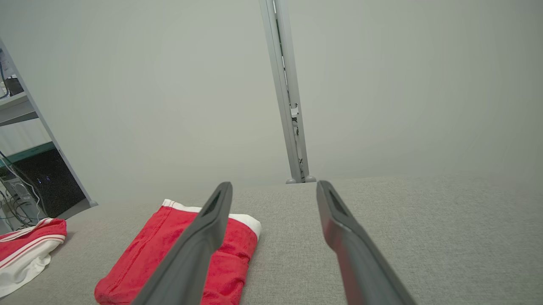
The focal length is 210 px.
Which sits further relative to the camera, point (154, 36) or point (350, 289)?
point (154, 36)

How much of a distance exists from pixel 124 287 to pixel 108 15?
0.80m

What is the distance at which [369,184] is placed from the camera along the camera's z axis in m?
0.40

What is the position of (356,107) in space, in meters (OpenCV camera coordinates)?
(0.259, -0.187, 0.628)

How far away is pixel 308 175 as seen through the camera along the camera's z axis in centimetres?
75.4

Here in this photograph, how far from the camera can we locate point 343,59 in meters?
0.58

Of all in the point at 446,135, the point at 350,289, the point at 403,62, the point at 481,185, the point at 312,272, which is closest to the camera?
the point at 350,289

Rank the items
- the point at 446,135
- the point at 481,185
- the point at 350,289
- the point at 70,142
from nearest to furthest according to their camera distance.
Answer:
the point at 350,289
the point at 481,185
the point at 446,135
the point at 70,142

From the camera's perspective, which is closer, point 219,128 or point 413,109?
point 413,109

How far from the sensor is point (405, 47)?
1.766 ft

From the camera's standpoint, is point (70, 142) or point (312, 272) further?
point (70, 142)

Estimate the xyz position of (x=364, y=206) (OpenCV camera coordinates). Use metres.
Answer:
(0.149, 0.059, 0.329)

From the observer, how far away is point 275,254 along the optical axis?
0.27 m

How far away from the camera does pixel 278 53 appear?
1.980 ft

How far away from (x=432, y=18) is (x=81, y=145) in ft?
4.11

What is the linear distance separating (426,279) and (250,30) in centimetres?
67.1

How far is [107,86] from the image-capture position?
2.319 feet

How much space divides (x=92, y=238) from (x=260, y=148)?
498 mm

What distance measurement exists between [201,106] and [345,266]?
0.72 meters

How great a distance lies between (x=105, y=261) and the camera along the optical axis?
1.049ft

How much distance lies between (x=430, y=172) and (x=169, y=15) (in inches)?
37.00

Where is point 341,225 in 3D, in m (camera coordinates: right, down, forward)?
(0.026, 0.021, 0.077)

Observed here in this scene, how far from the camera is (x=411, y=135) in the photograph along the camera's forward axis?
630 mm
